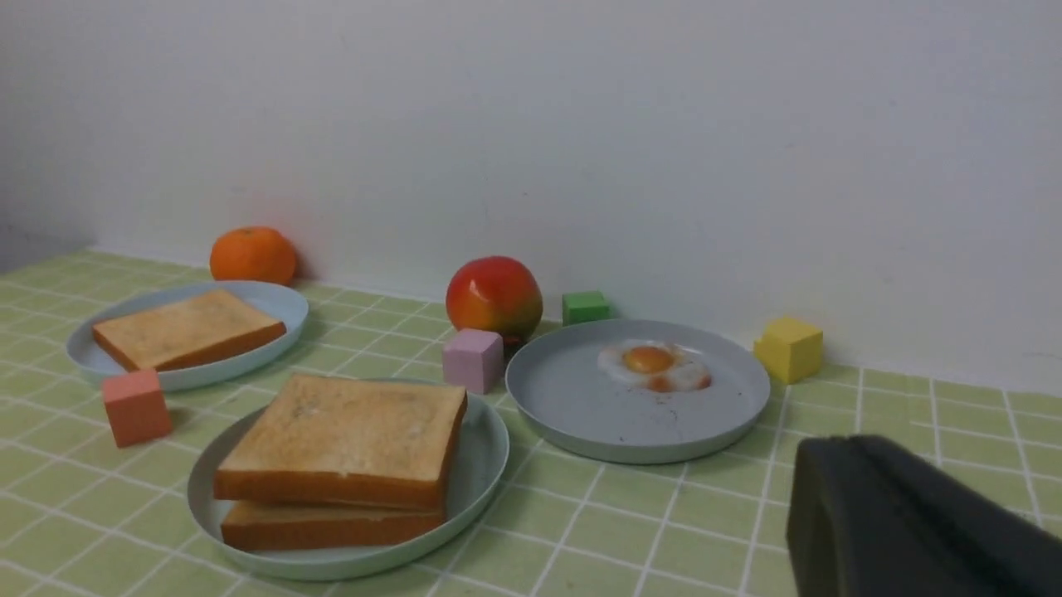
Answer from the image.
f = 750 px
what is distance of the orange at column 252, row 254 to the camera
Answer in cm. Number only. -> 72.9
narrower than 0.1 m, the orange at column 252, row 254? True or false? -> True
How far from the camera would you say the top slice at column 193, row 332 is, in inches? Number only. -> 23.9
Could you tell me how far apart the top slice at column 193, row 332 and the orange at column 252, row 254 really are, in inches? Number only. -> 5.6
